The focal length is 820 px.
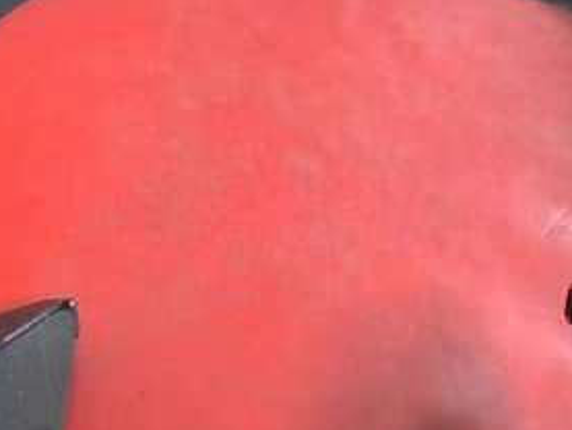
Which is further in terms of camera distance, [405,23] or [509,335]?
[405,23]

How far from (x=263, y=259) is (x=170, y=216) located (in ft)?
0.05

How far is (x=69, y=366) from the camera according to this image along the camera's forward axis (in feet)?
0.32

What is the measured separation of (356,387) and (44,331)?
45 millimetres

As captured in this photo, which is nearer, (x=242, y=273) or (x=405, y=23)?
(x=242, y=273)

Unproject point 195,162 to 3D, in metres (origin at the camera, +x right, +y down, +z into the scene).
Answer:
(-0.015, -0.008, 0.131)

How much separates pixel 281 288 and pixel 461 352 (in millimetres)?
28

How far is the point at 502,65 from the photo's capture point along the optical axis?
17.2cm

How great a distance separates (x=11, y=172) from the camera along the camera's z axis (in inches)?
4.66

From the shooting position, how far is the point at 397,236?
0.436 feet

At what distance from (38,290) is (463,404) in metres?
0.06

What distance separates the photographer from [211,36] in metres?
0.15

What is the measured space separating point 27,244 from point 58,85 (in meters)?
0.03

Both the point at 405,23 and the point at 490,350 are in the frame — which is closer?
the point at 490,350

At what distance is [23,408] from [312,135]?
79 mm

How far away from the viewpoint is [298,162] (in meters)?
0.14

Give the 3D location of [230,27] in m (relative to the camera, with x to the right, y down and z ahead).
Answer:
(-0.011, -0.036, 0.156)

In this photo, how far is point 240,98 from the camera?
5.66 inches

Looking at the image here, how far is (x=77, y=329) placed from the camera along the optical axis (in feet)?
0.33

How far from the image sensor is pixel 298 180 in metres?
0.14

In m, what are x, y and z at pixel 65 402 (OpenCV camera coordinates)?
(-0.026, 0.022, 0.094)
